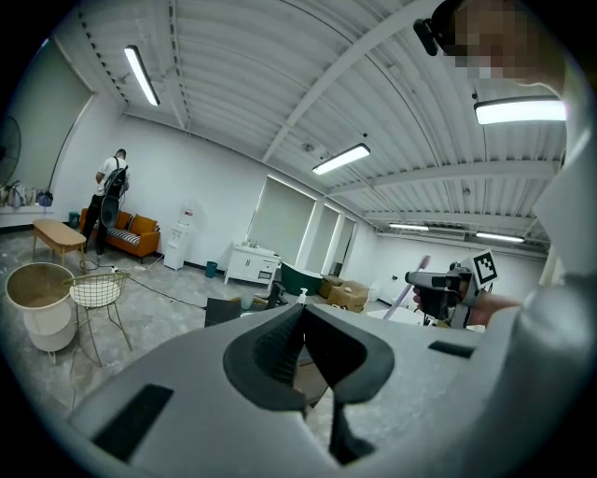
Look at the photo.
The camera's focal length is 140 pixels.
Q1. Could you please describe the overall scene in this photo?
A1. This is a wide, fisheye view of a bright room with white walls, a ribbed white ceiling and long ceiling lights. A black gripper is in the foreground, with a pixelated face at the upper right and another person standing near an orange sofa on the left. Chairs, a low table, a white cabinet and some boxes are spread around the room.

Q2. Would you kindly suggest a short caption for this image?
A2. Gripper's-eye view of a bright workspace

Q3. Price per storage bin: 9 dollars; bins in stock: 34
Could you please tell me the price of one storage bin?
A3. Each storage bin costs 9 dollars.

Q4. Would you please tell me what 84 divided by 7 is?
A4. 12

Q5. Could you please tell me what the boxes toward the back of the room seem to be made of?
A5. They seem to be made of brown cardboard.

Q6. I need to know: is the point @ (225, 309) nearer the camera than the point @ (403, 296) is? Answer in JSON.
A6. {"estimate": false}

